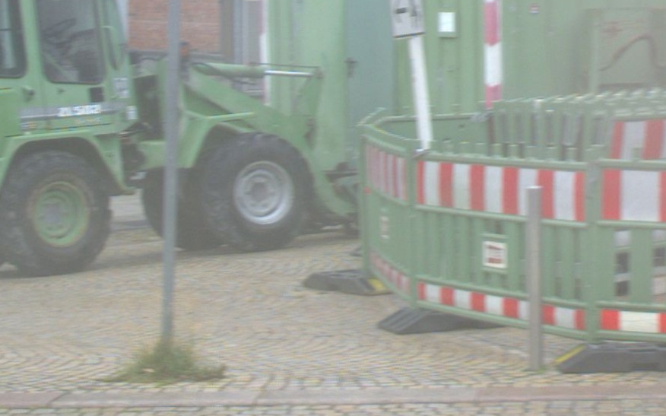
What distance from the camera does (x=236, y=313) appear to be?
654 inches

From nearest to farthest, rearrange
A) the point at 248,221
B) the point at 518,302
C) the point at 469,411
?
the point at 469,411, the point at 518,302, the point at 248,221

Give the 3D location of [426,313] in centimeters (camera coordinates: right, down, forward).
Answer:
(58, 66, 1632)

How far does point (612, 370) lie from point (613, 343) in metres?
0.13

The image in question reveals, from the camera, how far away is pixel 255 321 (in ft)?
52.9

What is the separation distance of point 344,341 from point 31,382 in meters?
2.13

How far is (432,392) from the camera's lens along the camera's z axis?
42.6ft

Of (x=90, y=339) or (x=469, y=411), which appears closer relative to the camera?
(x=469, y=411)

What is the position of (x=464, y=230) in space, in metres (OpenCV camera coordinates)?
(0.74, 0.12, 14.67)

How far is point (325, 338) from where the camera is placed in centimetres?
1531

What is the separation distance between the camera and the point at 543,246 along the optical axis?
45.1 ft

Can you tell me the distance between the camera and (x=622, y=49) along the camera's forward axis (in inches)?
803

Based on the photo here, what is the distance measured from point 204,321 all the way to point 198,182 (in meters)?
4.84

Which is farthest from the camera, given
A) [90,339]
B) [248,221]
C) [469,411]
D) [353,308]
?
[248,221]

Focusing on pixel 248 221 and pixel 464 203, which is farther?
pixel 248 221

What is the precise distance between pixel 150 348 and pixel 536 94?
20.2ft

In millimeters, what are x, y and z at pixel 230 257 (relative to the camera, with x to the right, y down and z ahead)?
(-844, 404, 21572)

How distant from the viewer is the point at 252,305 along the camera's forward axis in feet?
55.8

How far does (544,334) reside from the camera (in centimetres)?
1361

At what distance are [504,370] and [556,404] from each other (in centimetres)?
80

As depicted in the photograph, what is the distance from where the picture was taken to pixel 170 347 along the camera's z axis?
49.8ft

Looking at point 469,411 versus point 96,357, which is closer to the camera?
point 469,411

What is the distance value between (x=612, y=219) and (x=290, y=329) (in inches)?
123
